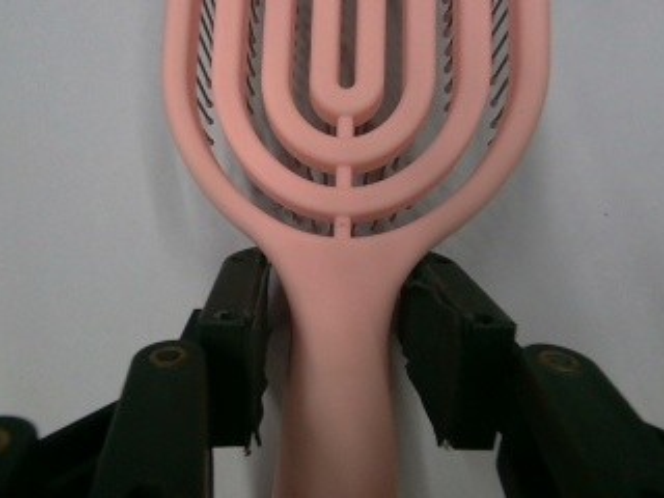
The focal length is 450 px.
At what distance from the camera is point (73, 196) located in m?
0.113

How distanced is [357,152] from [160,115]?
0.068 metres

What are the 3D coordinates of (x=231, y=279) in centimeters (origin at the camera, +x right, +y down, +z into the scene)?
(-1.8, 0.5, 7.9)

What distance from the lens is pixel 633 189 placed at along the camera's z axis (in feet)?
0.421

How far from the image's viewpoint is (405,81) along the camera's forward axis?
0.081m

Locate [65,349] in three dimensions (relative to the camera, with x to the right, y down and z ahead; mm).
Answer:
(-66, 25, 106)

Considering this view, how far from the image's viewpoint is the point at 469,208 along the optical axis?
7.7 centimetres

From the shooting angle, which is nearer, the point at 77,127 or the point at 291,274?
the point at 291,274

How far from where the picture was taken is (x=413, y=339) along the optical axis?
0.273 ft

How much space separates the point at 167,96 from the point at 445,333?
6.9 centimetres

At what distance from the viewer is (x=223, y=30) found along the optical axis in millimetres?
80

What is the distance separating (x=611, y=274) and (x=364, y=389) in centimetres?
8.3

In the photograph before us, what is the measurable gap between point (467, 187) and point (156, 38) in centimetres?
9.8

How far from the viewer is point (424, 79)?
82 mm

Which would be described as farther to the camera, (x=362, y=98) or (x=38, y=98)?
(x=38, y=98)

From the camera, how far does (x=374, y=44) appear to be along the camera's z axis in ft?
0.262
